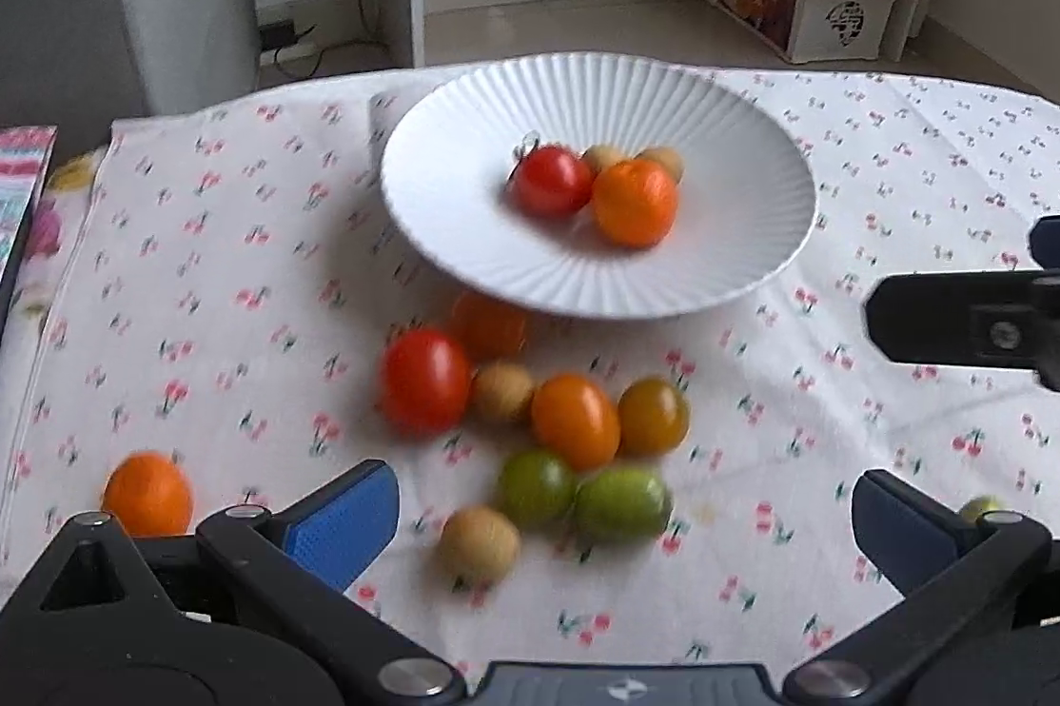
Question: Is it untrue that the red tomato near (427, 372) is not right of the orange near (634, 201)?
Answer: no

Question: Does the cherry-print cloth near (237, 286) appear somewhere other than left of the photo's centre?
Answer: no

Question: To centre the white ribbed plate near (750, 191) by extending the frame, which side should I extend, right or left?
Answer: right

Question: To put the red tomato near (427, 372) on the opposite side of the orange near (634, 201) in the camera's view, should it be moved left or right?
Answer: right

